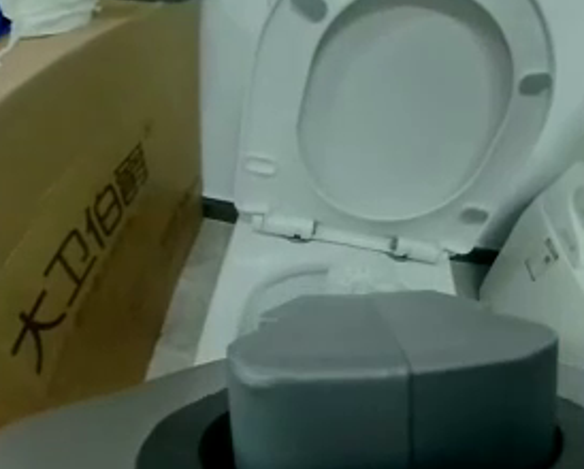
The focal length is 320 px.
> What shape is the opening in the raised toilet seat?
The opening is oval.
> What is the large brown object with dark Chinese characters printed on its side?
It is a cardboard box.
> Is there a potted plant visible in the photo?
No, there is no potted plant visible.
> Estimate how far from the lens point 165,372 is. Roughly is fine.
0.71 m
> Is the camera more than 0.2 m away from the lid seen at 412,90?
Yes
